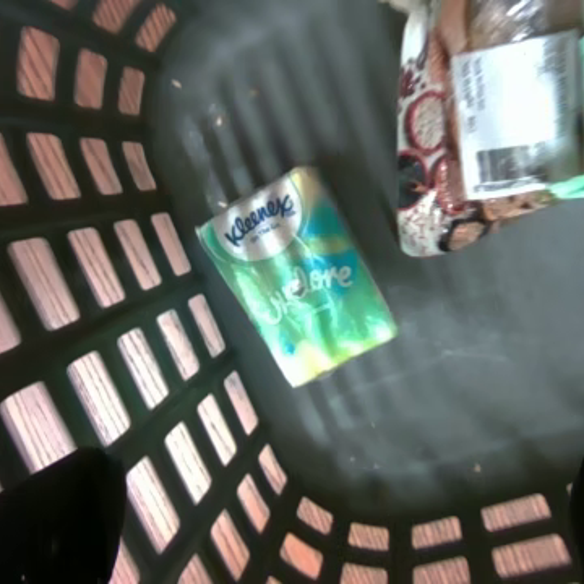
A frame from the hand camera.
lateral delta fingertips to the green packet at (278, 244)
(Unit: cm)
left 2.2
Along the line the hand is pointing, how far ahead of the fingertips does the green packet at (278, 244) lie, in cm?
11.6
